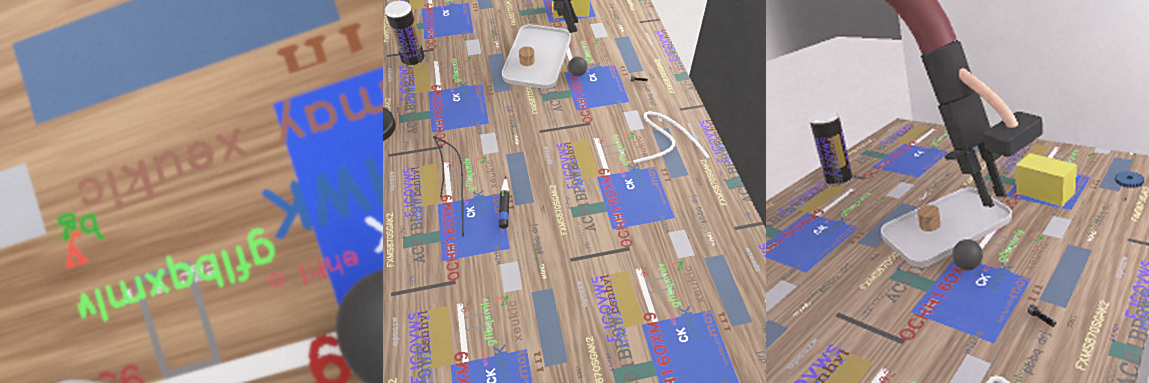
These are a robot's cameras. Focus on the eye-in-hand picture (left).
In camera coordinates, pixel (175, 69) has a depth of 0.180 m.
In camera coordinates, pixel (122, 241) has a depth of 0.174 m.
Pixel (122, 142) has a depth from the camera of 0.178 m.
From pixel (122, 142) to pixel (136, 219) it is 0.031 m.
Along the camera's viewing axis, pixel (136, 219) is 0.175 m out.
